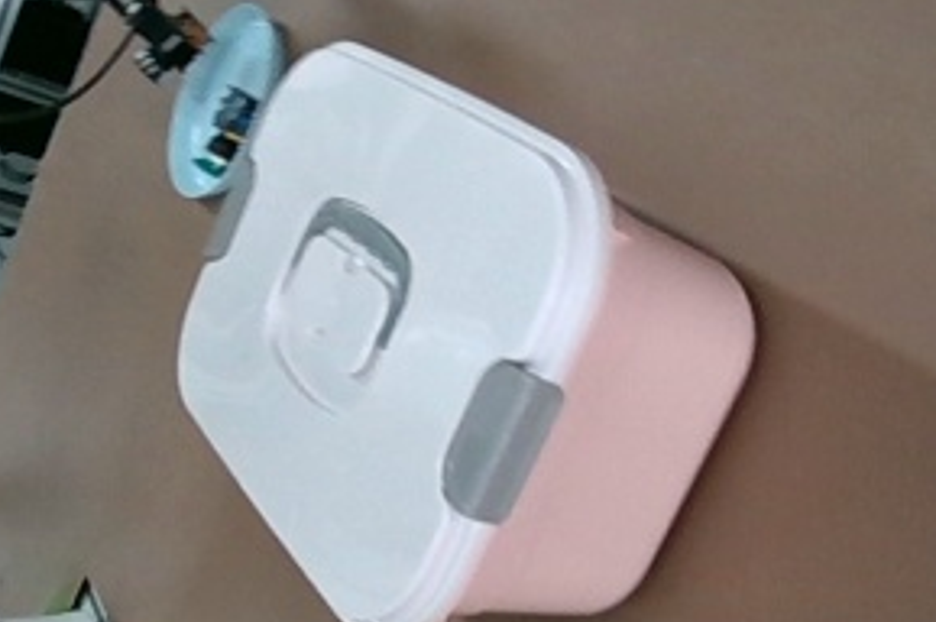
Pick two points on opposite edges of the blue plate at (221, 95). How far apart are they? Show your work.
True size ≈ 18.0 cm
Edges: (175, 190), (264, 14)
Size in pixels = √((264 - 175)² + (190 - 14)²) = 197 px
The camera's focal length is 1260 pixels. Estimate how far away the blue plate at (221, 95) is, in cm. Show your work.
Distance from the camera = focal length × true size / size in pixels = 1260 × 18.0 / 197 = 115.1 cm
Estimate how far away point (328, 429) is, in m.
0.62
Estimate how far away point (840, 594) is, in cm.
54.7
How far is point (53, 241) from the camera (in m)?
1.49
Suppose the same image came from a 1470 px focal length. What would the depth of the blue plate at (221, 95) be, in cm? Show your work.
Distance from the camera = focal length × true size / size in pixels = 1470 × 18.0 / 197 = 134.3 cm
